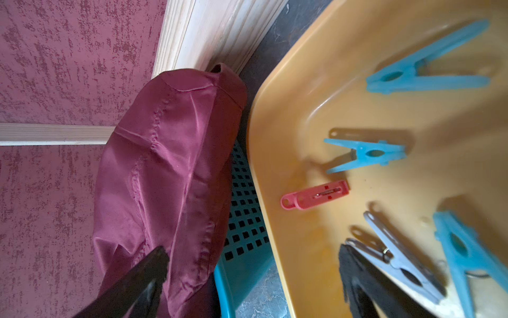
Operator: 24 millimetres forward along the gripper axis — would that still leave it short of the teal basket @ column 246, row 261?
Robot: Yes
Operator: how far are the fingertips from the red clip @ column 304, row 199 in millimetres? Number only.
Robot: 56
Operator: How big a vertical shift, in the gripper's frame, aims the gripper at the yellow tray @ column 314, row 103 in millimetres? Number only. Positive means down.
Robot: -55
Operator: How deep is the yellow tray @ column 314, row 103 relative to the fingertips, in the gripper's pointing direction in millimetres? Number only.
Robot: 104
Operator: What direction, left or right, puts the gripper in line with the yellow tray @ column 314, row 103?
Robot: right
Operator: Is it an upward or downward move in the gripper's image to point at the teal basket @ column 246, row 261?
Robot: down
